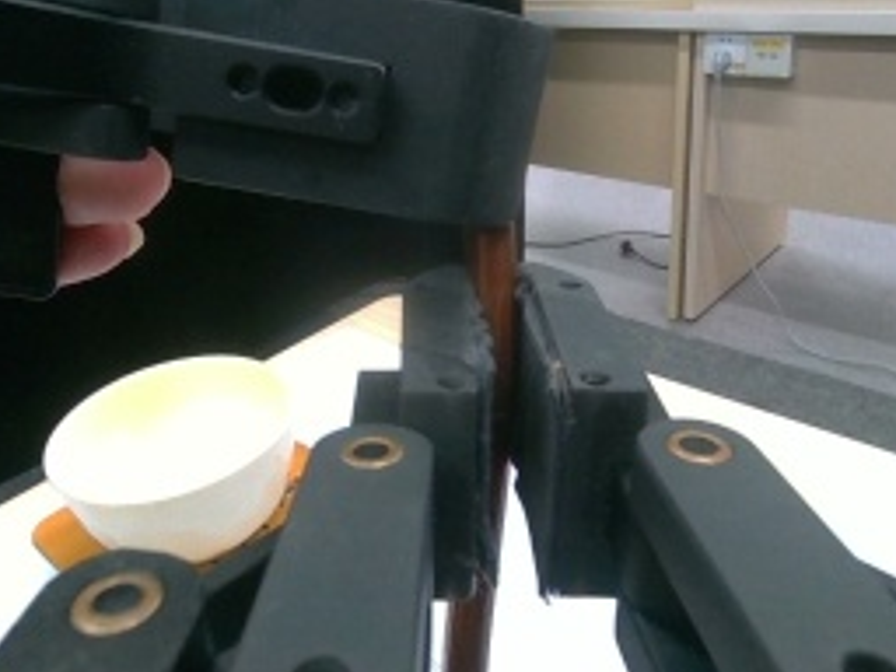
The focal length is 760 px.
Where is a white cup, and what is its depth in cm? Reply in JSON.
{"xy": [169, 453], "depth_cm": 42.9}
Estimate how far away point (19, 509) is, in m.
0.436
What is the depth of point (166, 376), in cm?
43.1
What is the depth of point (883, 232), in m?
2.186
